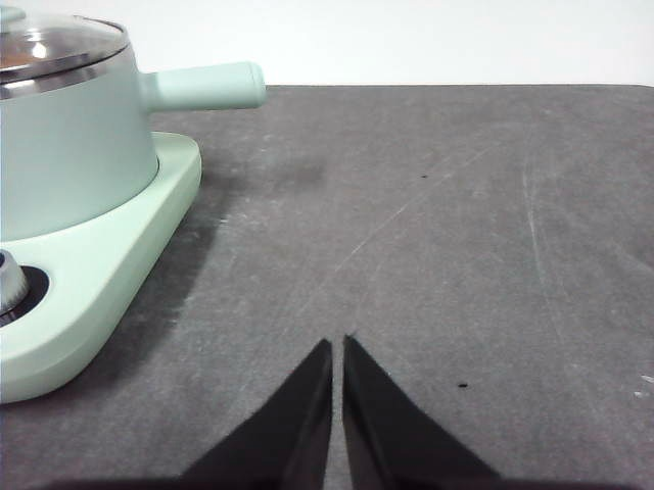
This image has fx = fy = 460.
Q1. When you look at this picture and think about how far things are from the camera, which would you say is nearer, point (323, 421) or point (599, 16)?
A1. Point (323, 421) is closer to the camera.

Q2. closer to camera: point (393, 126) or point (296, 394)?
A2. Closer: point (296, 394)

Q3. Which is the closer of the two, point (455, 116) or point (218, 304)?
A3. Looks like point (218, 304).

Q4. Between point (318, 417) and point (218, 304), how far is it? Round it.
A4. That's roughly 22 centimetres.

Q5. From the camera, how far is point (318, 417)? Round it.
A5. Roughly 9 centimetres.

Q6. Kindly provide the distance between point (599, 16) and point (323, 421). Round it.
A6. Around 72 centimetres, point to point.

